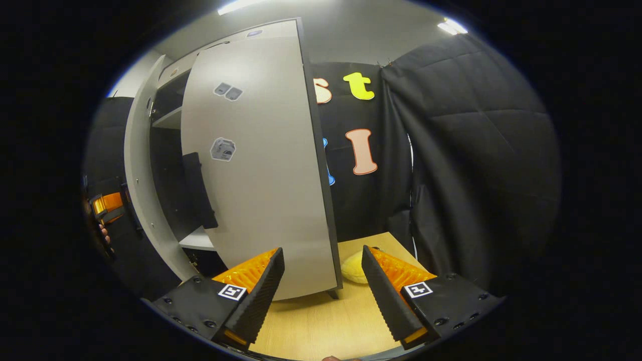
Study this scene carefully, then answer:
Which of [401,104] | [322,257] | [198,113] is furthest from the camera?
[401,104]

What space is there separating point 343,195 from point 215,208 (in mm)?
734

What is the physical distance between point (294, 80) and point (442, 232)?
0.998 m

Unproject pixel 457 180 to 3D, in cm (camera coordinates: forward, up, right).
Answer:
(56.4, 1.8, 65.9)

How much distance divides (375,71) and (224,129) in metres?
1.217

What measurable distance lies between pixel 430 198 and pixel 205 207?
1026mm

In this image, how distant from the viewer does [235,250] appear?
27.5 cm

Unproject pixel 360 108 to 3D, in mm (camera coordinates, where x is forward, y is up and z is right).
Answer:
(875, 543, 241)

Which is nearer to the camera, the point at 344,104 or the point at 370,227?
the point at 344,104

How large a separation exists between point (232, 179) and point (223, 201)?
0.171 ft

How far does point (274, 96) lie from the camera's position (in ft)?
0.782

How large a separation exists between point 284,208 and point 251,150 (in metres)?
0.134

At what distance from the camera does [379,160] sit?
943mm

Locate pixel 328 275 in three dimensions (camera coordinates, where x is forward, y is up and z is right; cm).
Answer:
(35.5, -27.2, 1.6)

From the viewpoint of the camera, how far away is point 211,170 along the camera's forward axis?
234mm

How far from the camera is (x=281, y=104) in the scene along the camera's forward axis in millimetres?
246

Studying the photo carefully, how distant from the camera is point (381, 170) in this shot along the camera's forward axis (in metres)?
0.958

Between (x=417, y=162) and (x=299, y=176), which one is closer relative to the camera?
(x=299, y=176)

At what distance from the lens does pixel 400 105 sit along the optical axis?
0.833 meters

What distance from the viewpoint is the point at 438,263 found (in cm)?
61.8

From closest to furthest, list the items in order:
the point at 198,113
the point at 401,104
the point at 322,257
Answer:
the point at 198,113 < the point at 322,257 < the point at 401,104

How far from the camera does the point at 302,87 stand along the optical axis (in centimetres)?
24.8
